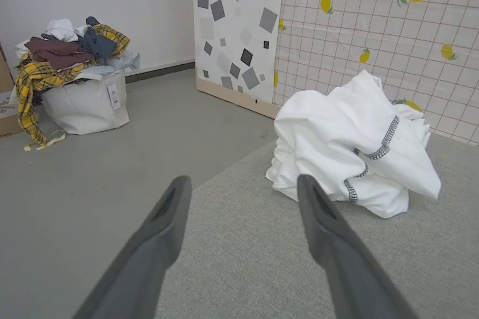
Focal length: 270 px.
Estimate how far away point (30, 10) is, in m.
1.25
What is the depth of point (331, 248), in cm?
8.6
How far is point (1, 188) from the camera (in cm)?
92.4
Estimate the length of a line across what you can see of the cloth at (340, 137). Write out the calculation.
Physical size ~ 17.4 cm
Edges: (274, 124), (426, 154)
Apparent size = sqrt((426 - 274)**2 + (154 - 124)**2) = 155 px
